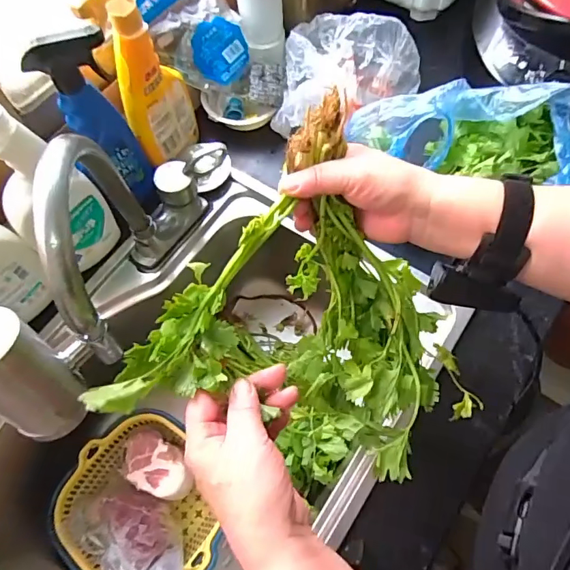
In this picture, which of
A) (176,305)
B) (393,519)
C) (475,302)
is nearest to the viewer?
(176,305)

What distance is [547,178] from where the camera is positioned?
1.832 feet

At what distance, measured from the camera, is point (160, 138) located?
0.624 meters

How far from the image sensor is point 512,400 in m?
0.526

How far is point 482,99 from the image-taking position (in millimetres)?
565

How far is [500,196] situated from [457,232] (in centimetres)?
4.1

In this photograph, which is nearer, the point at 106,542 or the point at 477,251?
the point at 477,251

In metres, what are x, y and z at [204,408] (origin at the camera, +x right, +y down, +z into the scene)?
(-0.056, 0.085, 0.321)

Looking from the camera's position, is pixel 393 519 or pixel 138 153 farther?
pixel 138 153

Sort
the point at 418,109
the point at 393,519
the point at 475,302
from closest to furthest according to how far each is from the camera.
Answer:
1. the point at 475,302
2. the point at 393,519
3. the point at 418,109

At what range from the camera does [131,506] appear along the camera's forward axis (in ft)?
1.985

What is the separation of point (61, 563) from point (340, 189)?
556 mm

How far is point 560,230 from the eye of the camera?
333mm

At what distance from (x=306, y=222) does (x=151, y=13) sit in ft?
1.328

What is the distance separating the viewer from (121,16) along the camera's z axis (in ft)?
1.592

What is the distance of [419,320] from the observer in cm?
43.2

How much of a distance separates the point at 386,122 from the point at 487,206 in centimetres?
26.4

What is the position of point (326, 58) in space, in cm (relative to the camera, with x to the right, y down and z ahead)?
(6.0, -32.4, 66.1)

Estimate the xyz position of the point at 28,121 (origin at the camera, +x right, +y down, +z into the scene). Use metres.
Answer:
(-0.293, -0.187, 0.530)

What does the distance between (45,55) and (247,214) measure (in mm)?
299

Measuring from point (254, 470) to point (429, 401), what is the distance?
0.211m

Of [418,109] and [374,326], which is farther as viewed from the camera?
[418,109]

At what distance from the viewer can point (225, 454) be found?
11.62 inches
